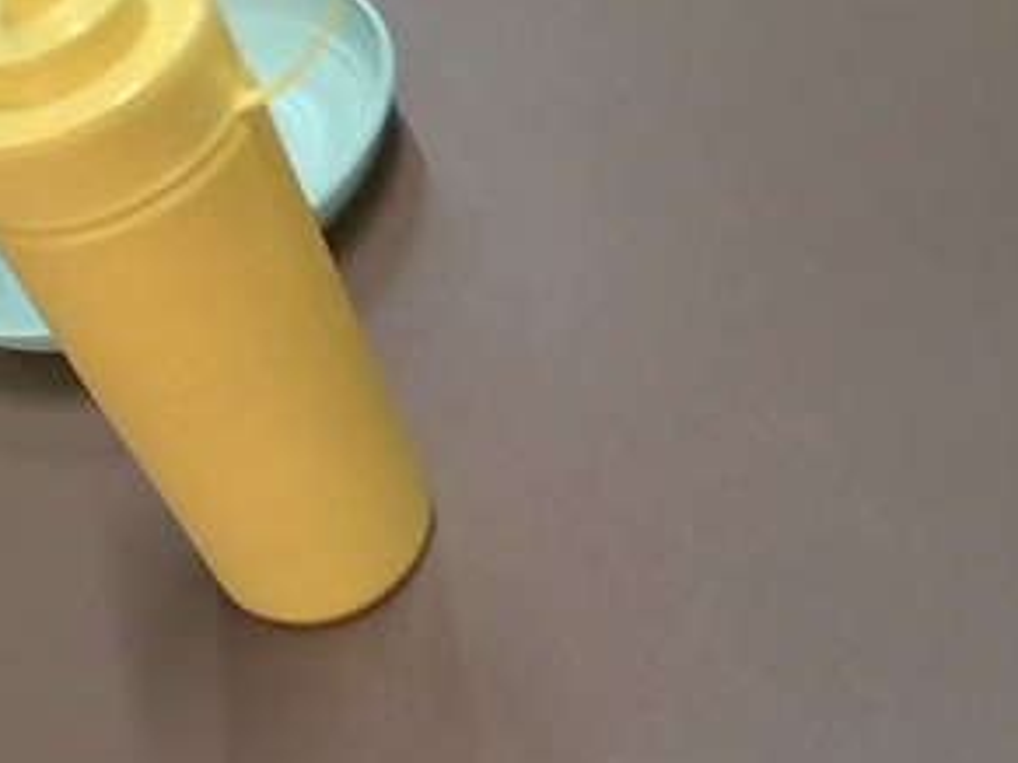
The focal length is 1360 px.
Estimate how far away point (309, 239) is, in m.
0.288
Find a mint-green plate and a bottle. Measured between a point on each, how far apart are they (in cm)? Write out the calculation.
Mint-green plate: at (334, 113), depth ~ 47.8 cm
Bottle: at (92, 103), depth ~ 23.9 cm
Gap in the image plane ~ 7.9 cm
Depth gap = 47.8 - 23.9 = 23.9 cm
Total distance = sqrt(gap in the image plane**2 + depth gap**2) = sqrt(7.9**2 + 23.9**2) = 25.2 cm
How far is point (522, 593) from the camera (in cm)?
34.8
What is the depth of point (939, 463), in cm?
33.3
